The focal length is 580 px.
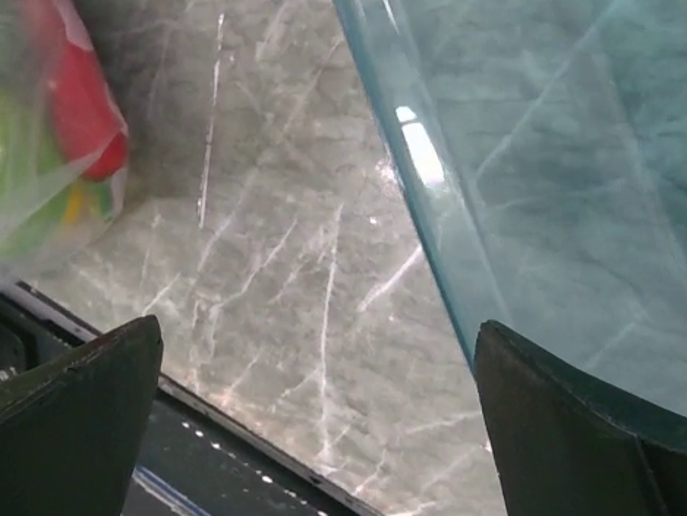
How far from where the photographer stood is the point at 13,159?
0.20 metres

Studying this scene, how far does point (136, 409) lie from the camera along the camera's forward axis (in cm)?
13.2

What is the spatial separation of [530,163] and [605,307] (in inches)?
2.25

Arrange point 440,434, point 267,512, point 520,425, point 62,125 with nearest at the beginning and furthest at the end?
point 520,425, point 62,125, point 440,434, point 267,512

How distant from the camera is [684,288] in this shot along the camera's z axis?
0.19 meters

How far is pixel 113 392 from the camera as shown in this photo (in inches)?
4.65

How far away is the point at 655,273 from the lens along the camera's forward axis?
0.631ft

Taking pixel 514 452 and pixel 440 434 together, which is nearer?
pixel 514 452

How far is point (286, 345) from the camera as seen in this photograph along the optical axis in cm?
28.9

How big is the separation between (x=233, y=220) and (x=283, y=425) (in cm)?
11.3

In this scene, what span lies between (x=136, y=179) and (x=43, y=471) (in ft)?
0.79

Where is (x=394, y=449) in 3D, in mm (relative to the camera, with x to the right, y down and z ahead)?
(24, 91, 273)

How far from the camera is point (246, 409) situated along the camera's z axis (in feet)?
1.05

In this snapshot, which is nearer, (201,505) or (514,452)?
(514,452)

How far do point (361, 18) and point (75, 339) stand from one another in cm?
29.6

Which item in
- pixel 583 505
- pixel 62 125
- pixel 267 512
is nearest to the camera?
pixel 583 505

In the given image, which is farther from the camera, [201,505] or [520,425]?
[201,505]

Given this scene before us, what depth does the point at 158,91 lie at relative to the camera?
284mm

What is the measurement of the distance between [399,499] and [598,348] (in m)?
0.13

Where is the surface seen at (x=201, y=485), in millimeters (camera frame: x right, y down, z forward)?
(-90, 144, 359)

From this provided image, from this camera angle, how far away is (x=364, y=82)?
0.23 m

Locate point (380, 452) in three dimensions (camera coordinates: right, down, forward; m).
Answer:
(0.018, 0.094, 0.278)

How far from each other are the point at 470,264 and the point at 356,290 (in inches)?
2.18
